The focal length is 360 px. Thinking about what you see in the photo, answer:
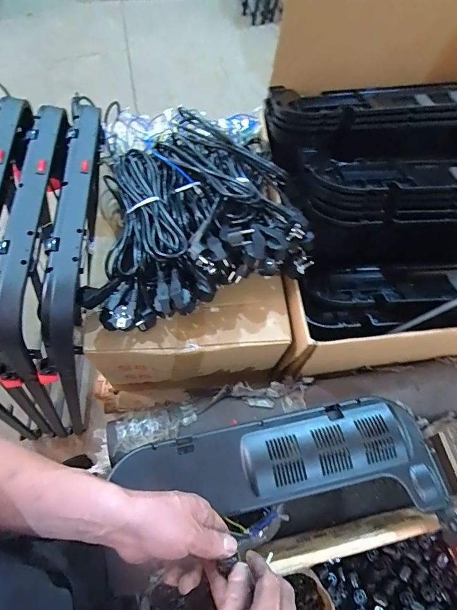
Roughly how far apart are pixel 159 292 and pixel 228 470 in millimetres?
279

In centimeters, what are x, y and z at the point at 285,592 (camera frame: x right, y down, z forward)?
(5.8, 29.5, 37.9)

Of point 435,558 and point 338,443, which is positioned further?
point 435,558

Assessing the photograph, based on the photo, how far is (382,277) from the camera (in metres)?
0.725

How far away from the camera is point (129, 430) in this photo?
22.53 inches

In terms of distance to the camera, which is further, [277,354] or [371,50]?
[371,50]

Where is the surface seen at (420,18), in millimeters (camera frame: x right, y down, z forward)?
(364, -545, 683)

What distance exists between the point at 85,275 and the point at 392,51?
76.1 centimetres

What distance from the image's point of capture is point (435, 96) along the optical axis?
2.343ft

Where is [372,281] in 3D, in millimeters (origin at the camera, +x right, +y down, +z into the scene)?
(278, -45, 704)

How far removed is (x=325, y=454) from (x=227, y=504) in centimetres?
15.7

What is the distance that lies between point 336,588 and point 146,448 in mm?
422

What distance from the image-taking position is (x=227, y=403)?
2.036ft

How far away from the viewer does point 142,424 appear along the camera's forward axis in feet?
1.900

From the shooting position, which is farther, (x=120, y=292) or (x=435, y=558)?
(x=435, y=558)

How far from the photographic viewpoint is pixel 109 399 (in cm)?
77.7

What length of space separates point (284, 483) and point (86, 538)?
26.2cm

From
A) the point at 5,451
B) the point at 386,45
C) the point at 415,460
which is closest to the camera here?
the point at 5,451

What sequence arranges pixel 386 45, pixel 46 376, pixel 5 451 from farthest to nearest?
pixel 386 45, pixel 46 376, pixel 5 451

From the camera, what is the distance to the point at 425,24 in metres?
0.694

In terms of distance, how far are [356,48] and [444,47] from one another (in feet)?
0.603

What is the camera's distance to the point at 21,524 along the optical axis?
0.366 meters

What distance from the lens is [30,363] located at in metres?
0.591
